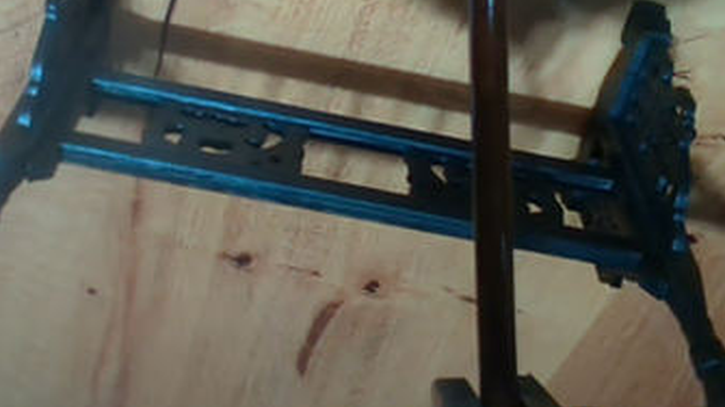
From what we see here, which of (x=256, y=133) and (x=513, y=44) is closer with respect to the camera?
(x=256, y=133)

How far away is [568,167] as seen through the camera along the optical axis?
40.7 cm

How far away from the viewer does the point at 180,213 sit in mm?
509

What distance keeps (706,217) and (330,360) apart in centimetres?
22.1

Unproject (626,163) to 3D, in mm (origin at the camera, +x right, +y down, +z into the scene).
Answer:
(110, -17, 415)

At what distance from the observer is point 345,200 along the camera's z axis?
353 mm

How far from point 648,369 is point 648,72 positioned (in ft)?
0.712

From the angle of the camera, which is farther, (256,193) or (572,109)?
(572,109)

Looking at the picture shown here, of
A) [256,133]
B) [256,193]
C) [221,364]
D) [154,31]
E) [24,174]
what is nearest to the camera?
[24,174]

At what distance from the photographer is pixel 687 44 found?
0.452m

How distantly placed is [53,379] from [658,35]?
393 mm

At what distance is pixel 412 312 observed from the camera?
0.549 meters

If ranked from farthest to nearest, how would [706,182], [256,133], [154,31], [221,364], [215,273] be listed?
[221,364]
[215,273]
[706,182]
[154,31]
[256,133]

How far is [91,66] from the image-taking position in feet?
1.260

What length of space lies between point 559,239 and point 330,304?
206 mm

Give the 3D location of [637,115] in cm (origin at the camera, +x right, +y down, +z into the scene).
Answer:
(11.8, -3.8, 42.5)

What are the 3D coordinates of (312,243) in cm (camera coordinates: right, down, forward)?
(-2.7, 2.1, 52.1)

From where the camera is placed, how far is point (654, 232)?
378 mm

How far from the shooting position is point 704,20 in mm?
445

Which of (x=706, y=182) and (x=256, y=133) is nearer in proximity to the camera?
(x=256, y=133)

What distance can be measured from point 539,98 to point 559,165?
7.1cm

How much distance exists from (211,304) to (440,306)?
128mm

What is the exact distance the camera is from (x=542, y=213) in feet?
1.245
